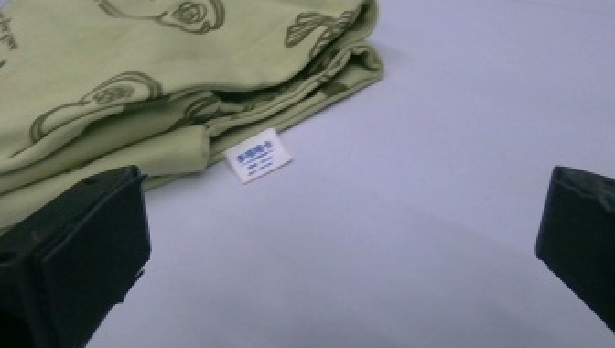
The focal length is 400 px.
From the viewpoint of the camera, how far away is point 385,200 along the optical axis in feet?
0.535

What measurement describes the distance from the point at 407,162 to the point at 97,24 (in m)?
0.151

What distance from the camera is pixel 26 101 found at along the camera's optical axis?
15.1 centimetres

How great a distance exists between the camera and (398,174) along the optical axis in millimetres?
171

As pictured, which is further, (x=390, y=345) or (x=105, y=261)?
(x=390, y=345)

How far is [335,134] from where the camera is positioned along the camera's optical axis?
19.1cm

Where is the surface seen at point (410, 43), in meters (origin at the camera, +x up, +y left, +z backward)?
(0.079, -0.063, -0.239)

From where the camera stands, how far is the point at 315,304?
0.136 m

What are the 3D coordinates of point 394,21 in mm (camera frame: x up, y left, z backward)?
(100, -57, -258)

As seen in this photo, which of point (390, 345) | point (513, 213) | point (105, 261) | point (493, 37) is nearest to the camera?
point (105, 261)

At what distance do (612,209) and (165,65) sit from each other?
15.6 centimetres

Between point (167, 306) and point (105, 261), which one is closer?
point (105, 261)

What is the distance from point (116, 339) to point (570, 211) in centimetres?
13.6

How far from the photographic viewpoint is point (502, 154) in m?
0.175

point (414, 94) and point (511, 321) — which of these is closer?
point (511, 321)

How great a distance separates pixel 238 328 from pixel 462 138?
12.7 cm

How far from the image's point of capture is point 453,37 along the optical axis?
24.0cm

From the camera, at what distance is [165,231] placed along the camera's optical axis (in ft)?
0.525

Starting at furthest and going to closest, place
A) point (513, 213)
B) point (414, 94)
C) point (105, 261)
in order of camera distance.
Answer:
point (414, 94) → point (513, 213) → point (105, 261)

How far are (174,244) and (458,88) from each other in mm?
158

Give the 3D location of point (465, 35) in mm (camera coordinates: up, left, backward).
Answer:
(85, -97, -241)

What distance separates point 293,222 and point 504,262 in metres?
0.078

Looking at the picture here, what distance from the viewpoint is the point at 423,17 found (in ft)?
0.851
